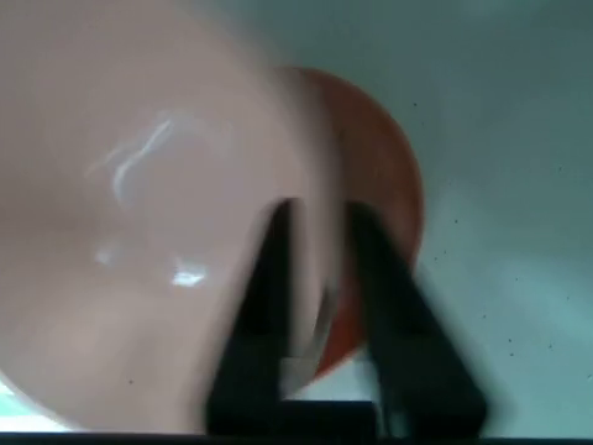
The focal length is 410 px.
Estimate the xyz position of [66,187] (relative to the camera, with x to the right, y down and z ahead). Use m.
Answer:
(-0.099, -0.015, 0.170)

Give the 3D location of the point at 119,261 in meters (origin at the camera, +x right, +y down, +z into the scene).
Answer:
(-0.081, 0.018, 0.180)

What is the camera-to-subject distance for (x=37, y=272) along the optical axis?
0.17 m

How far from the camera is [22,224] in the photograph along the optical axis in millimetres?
168

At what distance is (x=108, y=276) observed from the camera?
17.9 centimetres

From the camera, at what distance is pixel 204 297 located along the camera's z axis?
0.18 metres

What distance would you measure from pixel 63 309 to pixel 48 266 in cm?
2.0

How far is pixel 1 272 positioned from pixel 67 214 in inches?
1.36

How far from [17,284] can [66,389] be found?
0.160 feet

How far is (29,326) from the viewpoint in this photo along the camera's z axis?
166 mm

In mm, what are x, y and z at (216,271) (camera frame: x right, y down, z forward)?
(-36, 22, 178)

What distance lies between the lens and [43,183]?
166 mm

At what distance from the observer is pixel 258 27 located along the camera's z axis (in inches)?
9.63

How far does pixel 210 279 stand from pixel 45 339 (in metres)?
0.07

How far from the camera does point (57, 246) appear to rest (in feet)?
0.57

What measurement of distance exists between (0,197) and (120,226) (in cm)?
4.7

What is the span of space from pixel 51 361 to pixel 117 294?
0.119 feet

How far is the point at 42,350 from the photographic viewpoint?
0.540ft
